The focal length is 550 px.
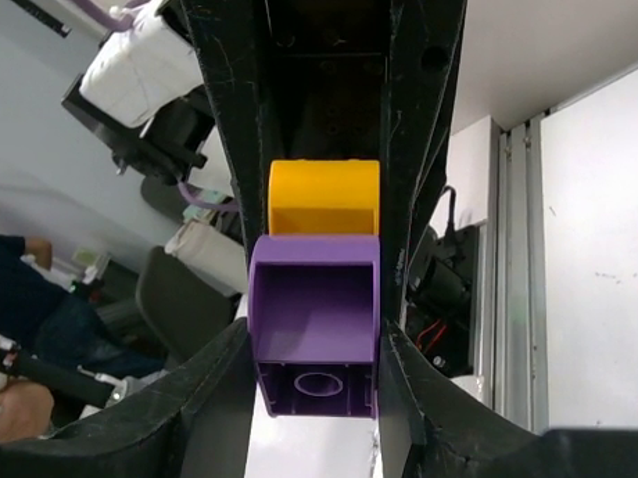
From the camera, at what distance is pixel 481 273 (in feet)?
2.04

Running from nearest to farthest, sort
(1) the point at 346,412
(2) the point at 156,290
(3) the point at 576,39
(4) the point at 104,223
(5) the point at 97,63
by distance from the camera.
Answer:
1. (1) the point at 346,412
2. (5) the point at 97,63
3. (3) the point at 576,39
4. (2) the point at 156,290
5. (4) the point at 104,223

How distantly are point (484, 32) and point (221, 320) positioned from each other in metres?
1.67

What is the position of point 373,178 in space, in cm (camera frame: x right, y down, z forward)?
(1.6, -1.7, 15.4)

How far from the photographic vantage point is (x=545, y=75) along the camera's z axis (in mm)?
700

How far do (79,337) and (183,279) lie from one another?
0.94m

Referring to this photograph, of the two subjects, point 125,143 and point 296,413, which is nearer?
point 296,413

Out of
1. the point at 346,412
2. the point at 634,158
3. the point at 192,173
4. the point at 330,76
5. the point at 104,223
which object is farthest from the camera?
the point at 104,223

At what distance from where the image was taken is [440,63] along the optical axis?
153mm

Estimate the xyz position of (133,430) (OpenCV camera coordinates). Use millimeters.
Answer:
(-25, 26, 73)

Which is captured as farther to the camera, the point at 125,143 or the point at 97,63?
the point at 125,143

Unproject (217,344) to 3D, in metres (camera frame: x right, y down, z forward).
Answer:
(-0.022, 0.023, 0.119)

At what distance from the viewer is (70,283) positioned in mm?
2919

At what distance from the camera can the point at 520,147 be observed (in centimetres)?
71.2

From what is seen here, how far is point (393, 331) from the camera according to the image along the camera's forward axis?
0.13 metres

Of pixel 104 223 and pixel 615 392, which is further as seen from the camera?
pixel 104 223

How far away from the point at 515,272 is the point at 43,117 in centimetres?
263.8

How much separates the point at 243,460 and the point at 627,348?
1.411ft

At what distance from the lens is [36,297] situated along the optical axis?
2588 millimetres

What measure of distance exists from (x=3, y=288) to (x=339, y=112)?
273.8 cm

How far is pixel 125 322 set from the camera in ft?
9.03

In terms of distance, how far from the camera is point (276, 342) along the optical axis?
0.13 m

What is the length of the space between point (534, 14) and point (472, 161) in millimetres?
197
